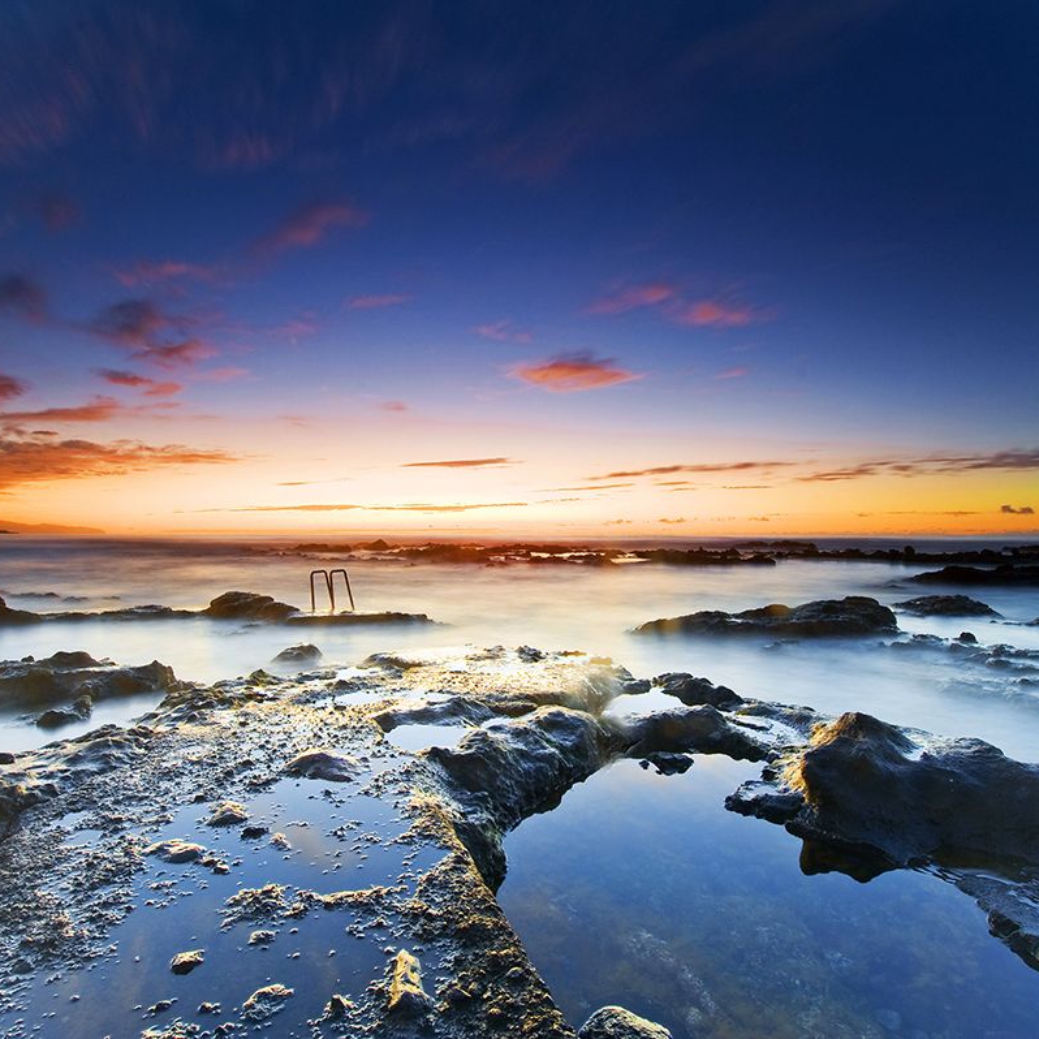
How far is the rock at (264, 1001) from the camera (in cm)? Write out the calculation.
Edge pixels: (241, 1014), (293, 989)
Physical size ≈ 25.0 cm
Size in pixels = √((293 - 241)² + (1014 - 989)²) = 58 px
Focal length ≈ 640 px
Distance from the camera = focal length · physical size / size in pixels = 640 · 25.0 / 58 = 275.9 cm
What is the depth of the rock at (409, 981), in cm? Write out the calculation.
Edge pixels: (408, 950), (408, 1012)
Physical size ≈ 26.8 cm
Size in pixels = 1012 - 950 = 62 px
Distance from the camera = focal length · physical size / size in pixels = 640 · 26.8 / 62 = 276.6 cm
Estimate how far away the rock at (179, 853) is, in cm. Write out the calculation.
Edge pixels: (144, 851), (207, 851)
Physical size ≈ 38.3 cm
Size in pixels = 207 - 144 = 63 px
Distance from the camera = focal length · physical size / size in pixels = 640 · 38.3 / 63 = 389.1 cm
